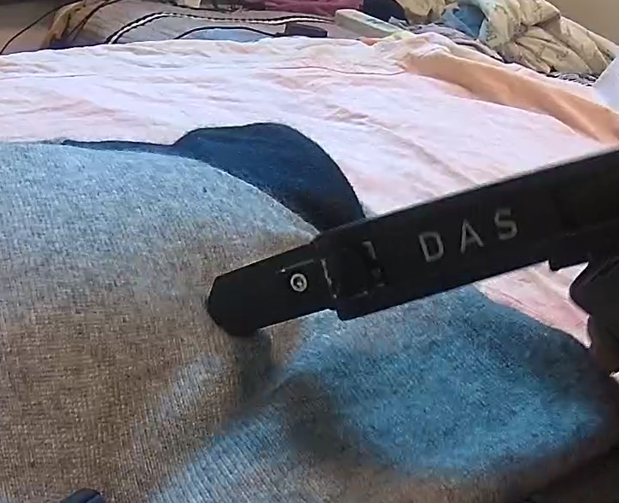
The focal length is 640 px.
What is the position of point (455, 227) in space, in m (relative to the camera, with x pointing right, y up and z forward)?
(0.030, 0.005, 0.131)

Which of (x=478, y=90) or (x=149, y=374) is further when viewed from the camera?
(x=478, y=90)

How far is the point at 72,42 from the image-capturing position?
1.117 metres

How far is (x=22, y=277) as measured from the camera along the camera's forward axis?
5.84 inches

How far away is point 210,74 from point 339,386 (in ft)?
1.428

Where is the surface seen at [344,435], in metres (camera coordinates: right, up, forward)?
(0.008, -0.043, 0.146)

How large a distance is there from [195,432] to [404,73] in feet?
1.916

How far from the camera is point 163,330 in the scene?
154mm

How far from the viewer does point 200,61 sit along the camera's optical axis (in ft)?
1.973

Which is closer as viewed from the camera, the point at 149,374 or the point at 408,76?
the point at 149,374

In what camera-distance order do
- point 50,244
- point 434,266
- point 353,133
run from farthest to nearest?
point 353,133, point 50,244, point 434,266

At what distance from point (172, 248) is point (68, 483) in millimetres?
73

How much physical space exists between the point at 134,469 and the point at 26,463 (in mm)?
24

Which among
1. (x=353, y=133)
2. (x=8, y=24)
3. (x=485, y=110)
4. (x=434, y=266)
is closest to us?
(x=434, y=266)

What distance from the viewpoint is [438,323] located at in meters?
0.186

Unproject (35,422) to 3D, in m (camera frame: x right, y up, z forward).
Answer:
(-0.059, -0.035, 0.125)

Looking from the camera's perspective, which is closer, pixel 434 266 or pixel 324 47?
pixel 434 266

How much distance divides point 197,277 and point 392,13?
1455 mm

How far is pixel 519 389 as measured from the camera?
163 mm

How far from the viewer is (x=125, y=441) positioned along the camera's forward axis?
5.27 inches

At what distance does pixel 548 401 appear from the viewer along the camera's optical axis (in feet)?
0.522

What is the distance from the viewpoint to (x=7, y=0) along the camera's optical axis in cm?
116.9

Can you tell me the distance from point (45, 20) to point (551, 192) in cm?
134.5
